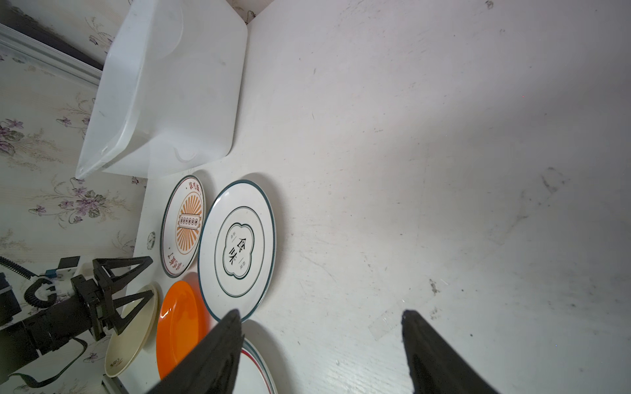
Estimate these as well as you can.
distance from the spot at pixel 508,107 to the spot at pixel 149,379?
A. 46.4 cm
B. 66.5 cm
B.

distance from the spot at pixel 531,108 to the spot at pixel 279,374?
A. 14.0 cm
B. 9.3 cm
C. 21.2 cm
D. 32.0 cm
D.

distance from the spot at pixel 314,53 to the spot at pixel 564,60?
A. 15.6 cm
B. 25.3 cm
B.

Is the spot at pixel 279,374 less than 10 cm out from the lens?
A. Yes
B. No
B.

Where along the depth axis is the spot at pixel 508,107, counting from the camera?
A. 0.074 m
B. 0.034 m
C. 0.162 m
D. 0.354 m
C.

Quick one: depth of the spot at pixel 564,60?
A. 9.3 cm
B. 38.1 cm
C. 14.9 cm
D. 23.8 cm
C.

